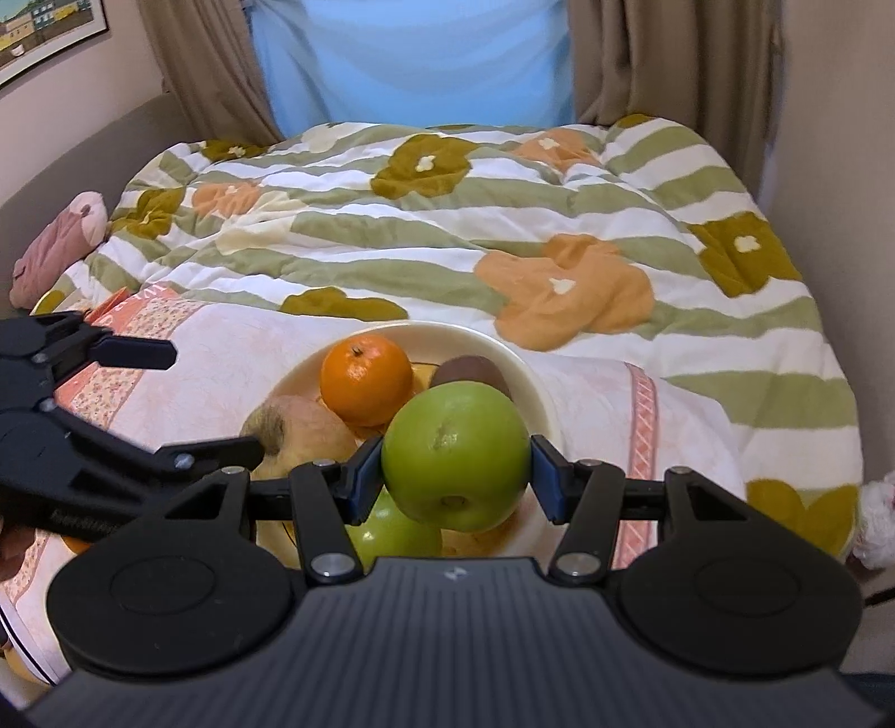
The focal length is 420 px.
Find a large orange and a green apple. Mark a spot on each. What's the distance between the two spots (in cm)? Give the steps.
Large orange: pixel (364, 372), depth ~ 24.9 cm
Green apple: pixel (455, 448), depth ~ 11.4 cm
Gap across the image ~ 5.5 cm
Depth gap = 24.9 - 11.4 = 13.5 cm
Total distance = sqrt(gap across the image**2 + depth gap**2) = sqrt(5.5**2 + 13.5**2) = 14.6 cm
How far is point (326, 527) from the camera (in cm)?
6.9
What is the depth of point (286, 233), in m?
0.817
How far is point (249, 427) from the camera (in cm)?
21.2
